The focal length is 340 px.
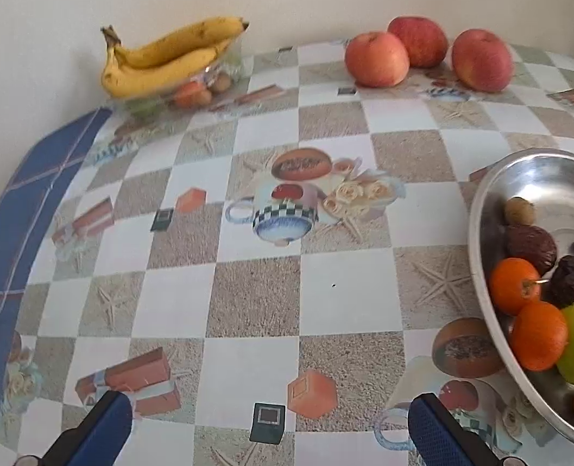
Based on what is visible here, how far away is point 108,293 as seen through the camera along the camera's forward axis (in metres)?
0.26

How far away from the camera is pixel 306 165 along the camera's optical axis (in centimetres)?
29.4

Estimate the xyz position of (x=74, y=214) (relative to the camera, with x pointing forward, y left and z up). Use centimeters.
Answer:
(34.3, 25.3, 3.4)

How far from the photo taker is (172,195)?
312 mm

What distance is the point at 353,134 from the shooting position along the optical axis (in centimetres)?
30.3

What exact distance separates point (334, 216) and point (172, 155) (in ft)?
0.66

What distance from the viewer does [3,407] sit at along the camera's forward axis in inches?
8.42

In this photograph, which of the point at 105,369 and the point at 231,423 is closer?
the point at 231,423

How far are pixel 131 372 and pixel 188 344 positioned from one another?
52 mm

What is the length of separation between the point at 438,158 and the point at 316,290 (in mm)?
162

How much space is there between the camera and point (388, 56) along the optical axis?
1.024 ft

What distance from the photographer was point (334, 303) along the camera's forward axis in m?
0.21

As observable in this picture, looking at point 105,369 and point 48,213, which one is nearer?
point 105,369

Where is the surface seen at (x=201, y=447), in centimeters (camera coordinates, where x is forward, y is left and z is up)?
(17.3, 5.4, -13.3)

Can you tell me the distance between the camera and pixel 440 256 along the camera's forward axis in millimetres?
219

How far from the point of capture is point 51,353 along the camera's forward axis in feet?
0.79

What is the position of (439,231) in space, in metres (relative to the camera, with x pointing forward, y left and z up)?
(0.230, -0.112, 0.005)

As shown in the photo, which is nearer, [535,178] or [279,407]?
[279,407]

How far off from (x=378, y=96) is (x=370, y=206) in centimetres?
15.8

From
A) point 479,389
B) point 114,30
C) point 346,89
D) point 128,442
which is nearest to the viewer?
point 479,389

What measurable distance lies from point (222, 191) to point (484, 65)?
31.6 cm

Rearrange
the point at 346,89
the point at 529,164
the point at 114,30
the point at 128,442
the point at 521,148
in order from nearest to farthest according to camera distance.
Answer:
the point at 128,442 < the point at 529,164 < the point at 521,148 < the point at 346,89 < the point at 114,30

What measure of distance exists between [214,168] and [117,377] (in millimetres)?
210
